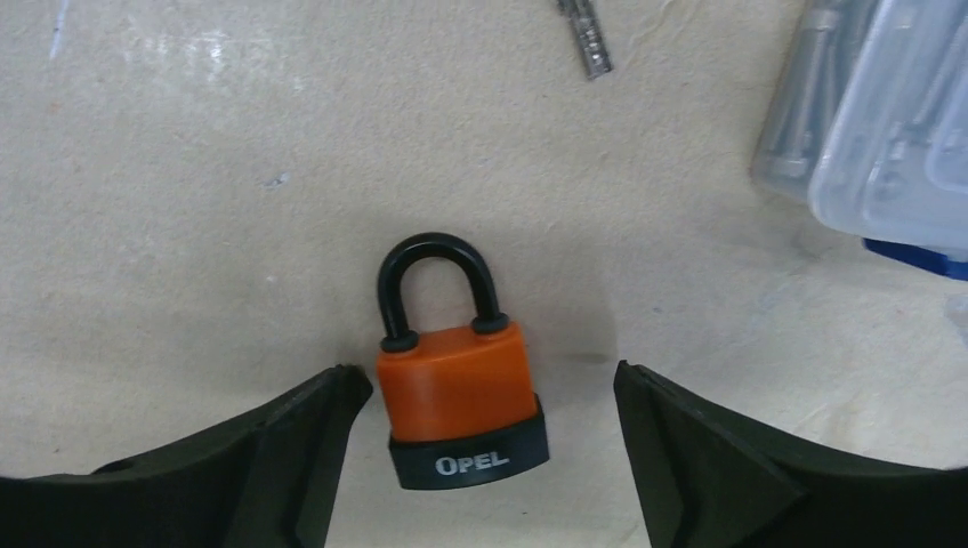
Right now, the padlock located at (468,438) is 2.1cm from the gripper tips.
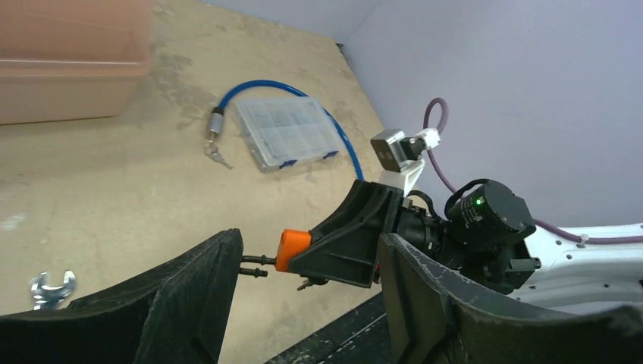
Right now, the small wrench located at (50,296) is 32.9cm from the gripper tips.
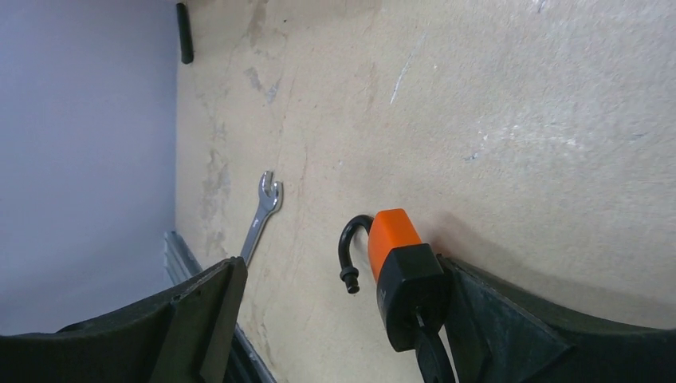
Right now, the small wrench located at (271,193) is 15.8cm from the gripper tips.
